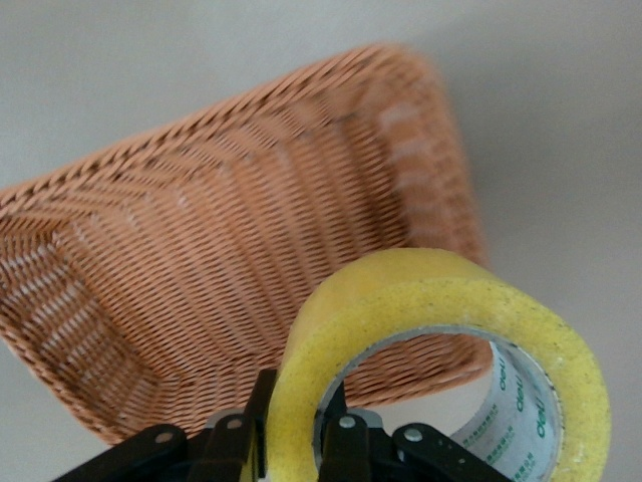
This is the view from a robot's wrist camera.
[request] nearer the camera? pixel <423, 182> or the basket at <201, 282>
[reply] pixel <423, 182>
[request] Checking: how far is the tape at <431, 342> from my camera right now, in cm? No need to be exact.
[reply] 32 centimetres
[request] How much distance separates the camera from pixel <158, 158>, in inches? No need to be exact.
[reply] 9 inches
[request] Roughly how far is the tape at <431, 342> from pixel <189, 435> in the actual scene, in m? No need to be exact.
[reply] 0.23 metres
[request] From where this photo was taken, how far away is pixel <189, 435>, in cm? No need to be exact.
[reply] 34 centimetres
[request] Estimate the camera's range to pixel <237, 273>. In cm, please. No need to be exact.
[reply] 32 centimetres
